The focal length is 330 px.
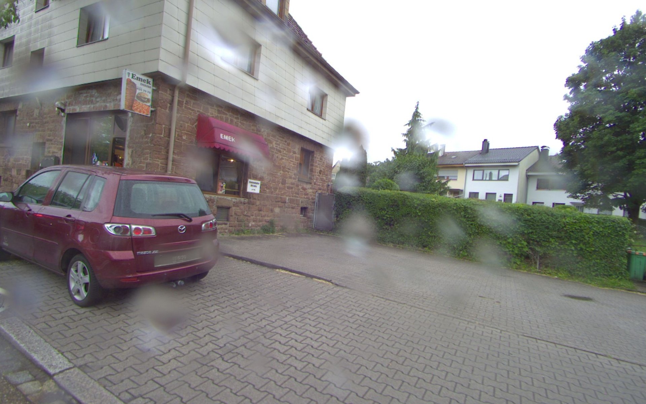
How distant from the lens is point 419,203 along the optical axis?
1249 cm

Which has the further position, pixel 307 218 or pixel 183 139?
pixel 307 218

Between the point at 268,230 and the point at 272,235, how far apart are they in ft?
1.06

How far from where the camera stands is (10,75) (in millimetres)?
11850

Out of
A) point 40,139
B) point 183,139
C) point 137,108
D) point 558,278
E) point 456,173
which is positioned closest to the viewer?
point 137,108

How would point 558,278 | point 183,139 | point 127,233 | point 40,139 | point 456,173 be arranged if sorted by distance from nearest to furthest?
point 127,233 → point 183,139 → point 558,278 → point 40,139 → point 456,173

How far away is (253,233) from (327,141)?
232 inches

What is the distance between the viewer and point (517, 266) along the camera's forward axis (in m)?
10.8

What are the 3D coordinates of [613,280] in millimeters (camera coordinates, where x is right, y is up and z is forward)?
(8336, -1926, 9574)

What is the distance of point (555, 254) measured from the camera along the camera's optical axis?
10453mm

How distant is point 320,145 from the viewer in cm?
1500

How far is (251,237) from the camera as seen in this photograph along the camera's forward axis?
10.4 meters

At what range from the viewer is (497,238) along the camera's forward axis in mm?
11284

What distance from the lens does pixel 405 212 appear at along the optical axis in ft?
41.7

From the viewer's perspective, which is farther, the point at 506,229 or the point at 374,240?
the point at 374,240

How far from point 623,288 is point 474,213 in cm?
437

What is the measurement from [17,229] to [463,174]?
4325 cm

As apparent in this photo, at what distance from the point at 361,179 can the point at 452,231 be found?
28.6m

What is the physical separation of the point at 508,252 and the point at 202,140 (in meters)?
10.1

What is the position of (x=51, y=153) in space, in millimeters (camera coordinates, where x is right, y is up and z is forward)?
(-8718, 1767, 10618)

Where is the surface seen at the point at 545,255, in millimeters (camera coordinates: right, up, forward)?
(7138, -1362, 10703)

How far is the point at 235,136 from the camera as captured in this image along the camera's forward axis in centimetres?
944

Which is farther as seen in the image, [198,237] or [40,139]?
[40,139]
